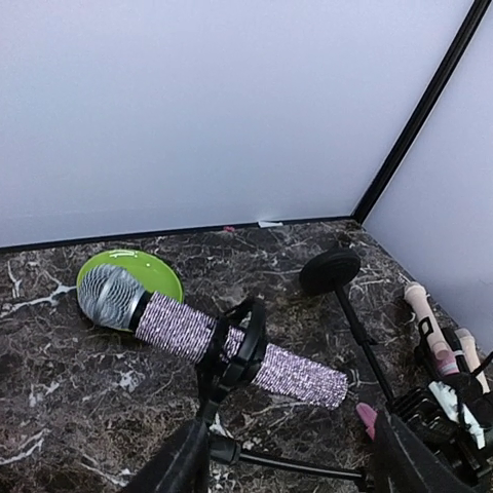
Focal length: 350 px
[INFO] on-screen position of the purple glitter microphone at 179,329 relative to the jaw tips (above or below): above
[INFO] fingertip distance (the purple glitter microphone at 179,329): 18.3 centimeters
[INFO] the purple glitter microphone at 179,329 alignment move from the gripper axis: left 8.2 centimeters and down 7.3 centimeters
